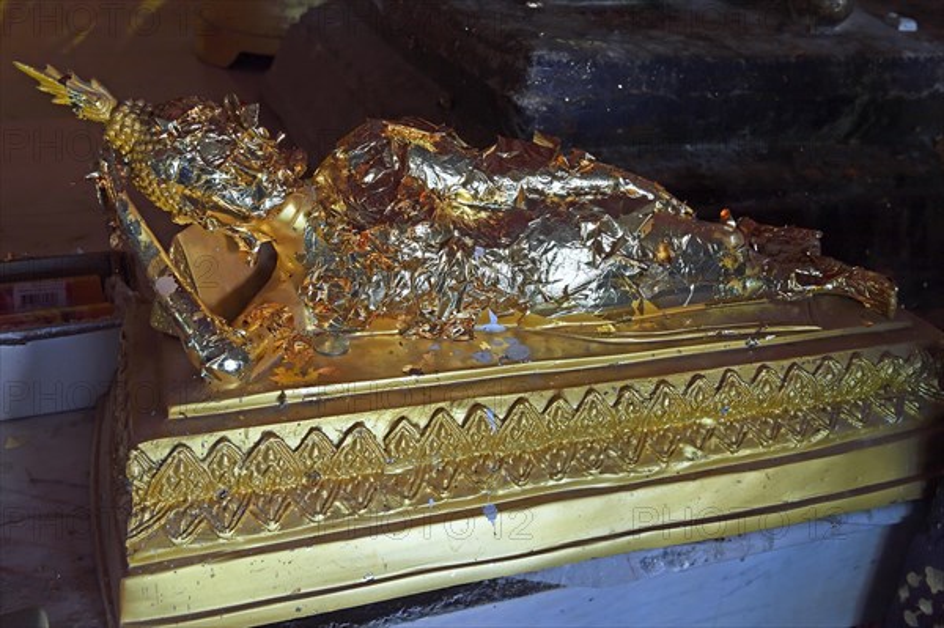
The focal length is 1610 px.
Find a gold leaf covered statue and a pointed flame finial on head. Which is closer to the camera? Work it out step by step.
Gold leaf covered statue: at (420, 227), depth ≈ 92.5 cm
Pointed flame finial on head: at (74, 92), depth ≈ 83.7 cm
Comparison: 83.7 < 92.5
Closer: pointed flame finial on head
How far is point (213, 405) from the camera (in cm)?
87.1
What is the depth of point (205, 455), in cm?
86.0
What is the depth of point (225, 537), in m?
0.86
